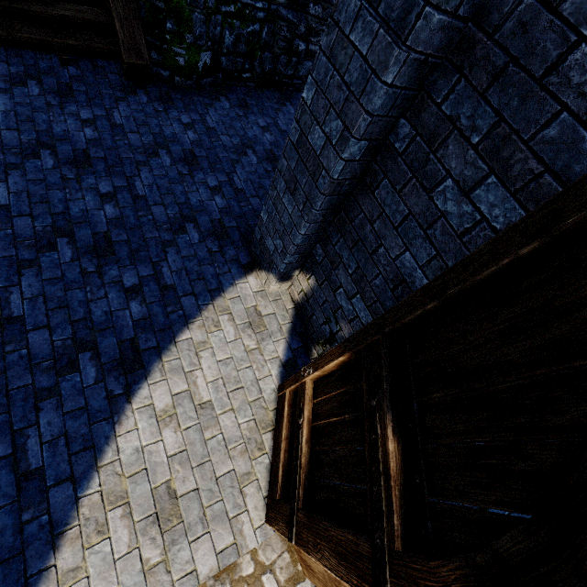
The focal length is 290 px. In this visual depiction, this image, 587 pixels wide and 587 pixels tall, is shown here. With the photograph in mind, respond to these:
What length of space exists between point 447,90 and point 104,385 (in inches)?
150

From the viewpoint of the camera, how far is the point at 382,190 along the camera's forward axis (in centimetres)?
238

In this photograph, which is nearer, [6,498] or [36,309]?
[6,498]

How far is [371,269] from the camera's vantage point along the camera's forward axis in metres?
2.70

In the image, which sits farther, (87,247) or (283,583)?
(87,247)

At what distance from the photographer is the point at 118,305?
134 inches

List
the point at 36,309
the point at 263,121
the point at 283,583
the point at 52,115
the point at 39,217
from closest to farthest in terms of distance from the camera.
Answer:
the point at 283,583
the point at 36,309
the point at 39,217
the point at 52,115
the point at 263,121

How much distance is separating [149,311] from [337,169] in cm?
265

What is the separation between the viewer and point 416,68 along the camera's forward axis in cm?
179

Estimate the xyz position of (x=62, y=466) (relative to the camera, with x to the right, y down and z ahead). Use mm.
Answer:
(-2060, 1544, 2621)

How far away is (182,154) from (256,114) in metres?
2.11

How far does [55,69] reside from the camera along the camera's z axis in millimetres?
4746

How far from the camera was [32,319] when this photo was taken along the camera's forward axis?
120 inches

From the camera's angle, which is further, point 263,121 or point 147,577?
point 263,121

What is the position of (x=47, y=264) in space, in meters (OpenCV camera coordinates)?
(-2.81, -0.33, 3.35)

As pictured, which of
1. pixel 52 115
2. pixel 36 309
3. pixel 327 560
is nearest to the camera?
pixel 327 560

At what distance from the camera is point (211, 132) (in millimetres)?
5289

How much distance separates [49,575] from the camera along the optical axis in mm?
2307

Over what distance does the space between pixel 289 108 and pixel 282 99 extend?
0.31 m

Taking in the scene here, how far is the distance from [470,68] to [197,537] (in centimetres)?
413

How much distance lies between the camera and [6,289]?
311 centimetres

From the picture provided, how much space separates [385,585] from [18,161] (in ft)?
18.2

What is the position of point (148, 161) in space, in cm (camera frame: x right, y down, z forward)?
(-223, -202, 451)
